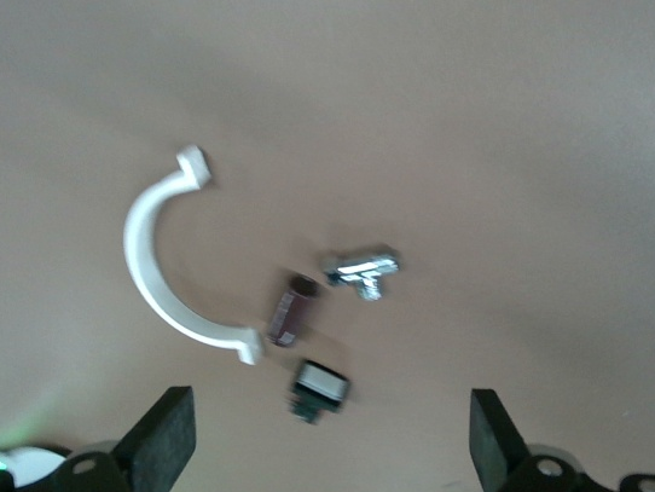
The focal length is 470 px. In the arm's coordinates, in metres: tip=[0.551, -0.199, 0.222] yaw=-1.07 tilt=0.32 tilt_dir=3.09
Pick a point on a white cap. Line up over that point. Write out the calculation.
White cap: at (319, 387)
Where the gripper would land: (396, 214)
Gap right in the image ~ -0.069 m
Gap up in the image ~ -0.163 m
Image right, in the arm's axes = (cos(yaw), sin(yaw)) = (cos(-1.07), sin(-1.07)) = (0.480, -0.877)
Image up, in the arm's axes = (-sin(yaw), cos(yaw)) = (0.877, 0.480)
Move = gap right * image right + gap up * image up = -0.069 * (0.480, -0.877) + (-0.163) * (0.877, 0.480) = (-0.176, -0.018) m
New position = tip + move = (0.551, -0.199) + (-0.176, -0.018) = (0.375, -0.217) m
Distance to move = sqrt((-0.176)**2 + (-0.018)**2) = 0.177 m
Lined up already (within 0.02 m)? 0.177 >= 0.02, so no
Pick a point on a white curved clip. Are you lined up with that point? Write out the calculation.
White curved clip: at (148, 281)
Where the gripper would land: (396, 214)
Gap right in the image ~ -0.226 m
Gap up in the image ~ -0.067 m
Image right, in the arm's axes = (cos(yaw), sin(yaw)) = (cos(-1.07), sin(-1.07)) = (0.480, -0.877)
Image up, in the arm's axes = (-sin(yaw), cos(yaw)) = (0.877, 0.480)
Move = gap right * image right + gap up * image up = -0.226 * (0.480, -0.877) + (-0.067) * (0.877, 0.480) = (-0.167, 0.166) m
New position = tip + move = (0.551, -0.199) + (-0.167, 0.166) = (0.384, -0.033) m
Distance to move = sqrt((-0.167)**2 + 0.166**2) = 0.235 m
Lined up (within 0.02 m)? 0.235 >= 0.02, so no
